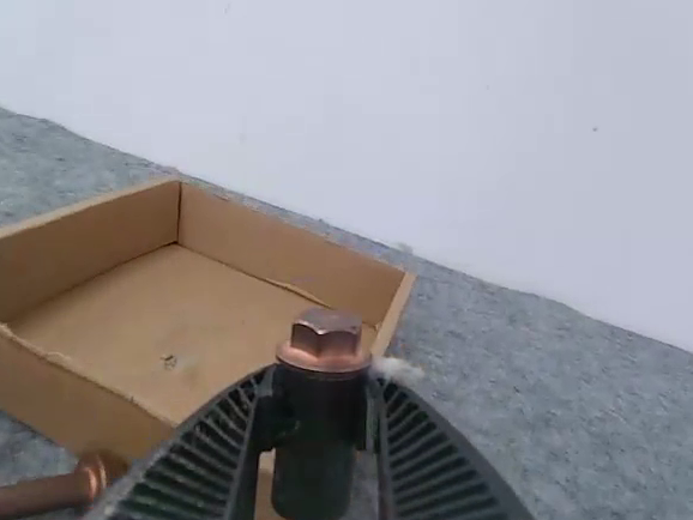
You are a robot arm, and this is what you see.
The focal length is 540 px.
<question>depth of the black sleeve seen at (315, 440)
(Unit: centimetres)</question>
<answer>11.3 centimetres.</answer>
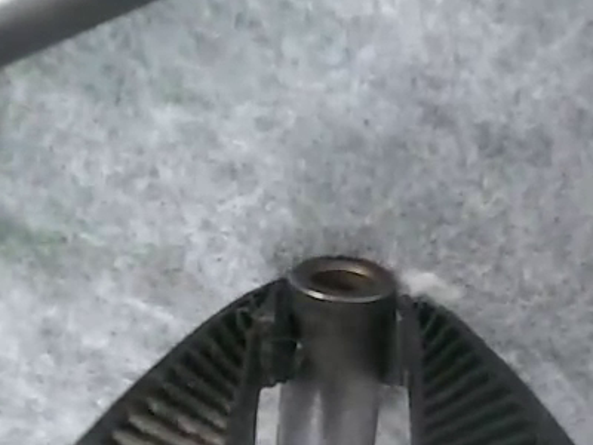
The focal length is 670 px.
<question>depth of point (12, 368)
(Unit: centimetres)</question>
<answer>13.8 centimetres.</answer>
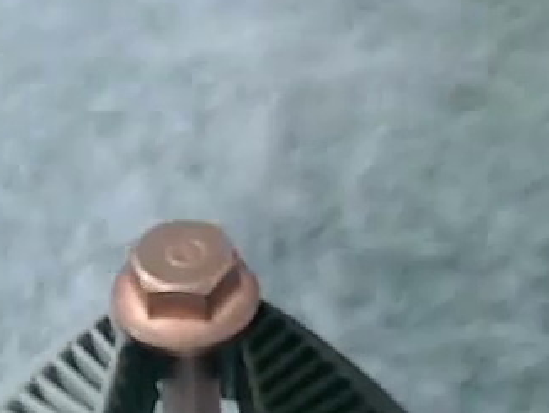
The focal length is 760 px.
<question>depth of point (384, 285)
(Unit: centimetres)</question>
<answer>18.4 centimetres.</answer>
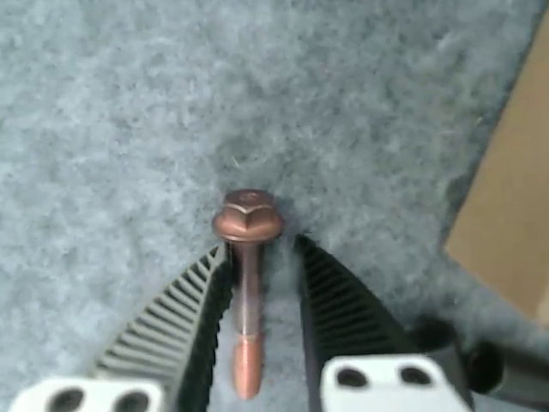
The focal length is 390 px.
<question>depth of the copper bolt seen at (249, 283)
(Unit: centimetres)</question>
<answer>11.5 centimetres.</answer>
